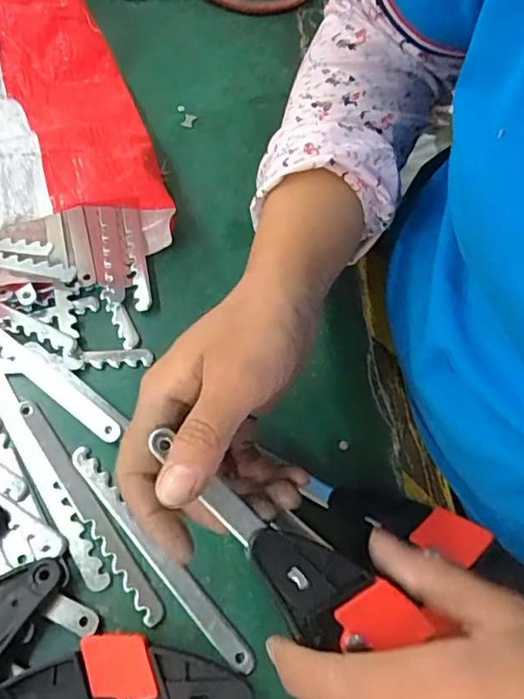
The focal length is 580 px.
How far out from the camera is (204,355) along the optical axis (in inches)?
10.28

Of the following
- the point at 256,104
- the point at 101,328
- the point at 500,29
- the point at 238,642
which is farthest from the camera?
the point at 256,104

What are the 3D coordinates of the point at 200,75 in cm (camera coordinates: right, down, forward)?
(-5.3, -23.6, 47.1)

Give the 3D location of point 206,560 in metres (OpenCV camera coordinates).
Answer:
(-0.031, 0.114, 0.328)

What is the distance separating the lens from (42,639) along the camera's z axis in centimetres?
31.3

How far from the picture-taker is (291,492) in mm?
278

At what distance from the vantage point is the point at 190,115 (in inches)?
17.98

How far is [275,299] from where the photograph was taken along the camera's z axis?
274mm

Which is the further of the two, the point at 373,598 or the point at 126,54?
the point at 126,54

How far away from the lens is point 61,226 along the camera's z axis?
1.304ft

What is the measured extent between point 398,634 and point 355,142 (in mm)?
244

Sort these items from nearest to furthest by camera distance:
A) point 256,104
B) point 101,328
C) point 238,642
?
point 238,642 < point 101,328 < point 256,104

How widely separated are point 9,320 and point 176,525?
0.201 m

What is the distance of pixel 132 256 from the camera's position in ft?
1.314

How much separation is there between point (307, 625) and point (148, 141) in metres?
0.334

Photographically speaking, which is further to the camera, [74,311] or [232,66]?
[232,66]

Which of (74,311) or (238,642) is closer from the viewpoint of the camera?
(238,642)

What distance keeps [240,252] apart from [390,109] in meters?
0.144

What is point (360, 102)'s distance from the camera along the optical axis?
327 mm

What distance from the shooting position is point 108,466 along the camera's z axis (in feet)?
1.143

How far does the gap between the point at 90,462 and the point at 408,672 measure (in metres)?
0.204

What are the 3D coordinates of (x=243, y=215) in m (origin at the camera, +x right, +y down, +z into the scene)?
(-0.014, -0.102, 0.424)

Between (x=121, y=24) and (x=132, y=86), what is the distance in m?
0.076
